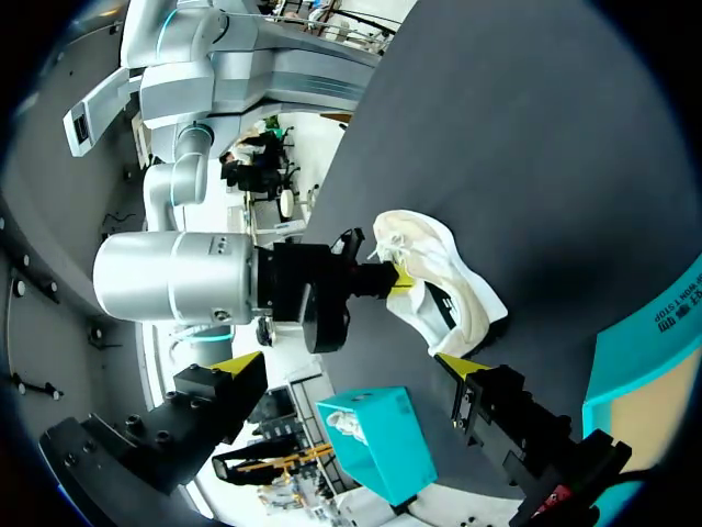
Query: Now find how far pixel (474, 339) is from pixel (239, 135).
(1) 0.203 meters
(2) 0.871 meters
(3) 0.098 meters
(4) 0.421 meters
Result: (2) 0.871 meters
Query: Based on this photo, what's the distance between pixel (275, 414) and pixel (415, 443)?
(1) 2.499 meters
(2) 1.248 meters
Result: (1) 2.499 meters
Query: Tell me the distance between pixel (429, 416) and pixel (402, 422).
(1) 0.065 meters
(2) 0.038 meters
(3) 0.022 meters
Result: (1) 0.065 meters
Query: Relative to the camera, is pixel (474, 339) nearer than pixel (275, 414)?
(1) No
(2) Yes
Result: (2) Yes
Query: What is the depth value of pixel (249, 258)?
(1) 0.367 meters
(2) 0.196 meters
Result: (2) 0.196 meters
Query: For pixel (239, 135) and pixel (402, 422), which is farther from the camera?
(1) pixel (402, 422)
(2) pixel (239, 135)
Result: (2) pixel (239, 135)
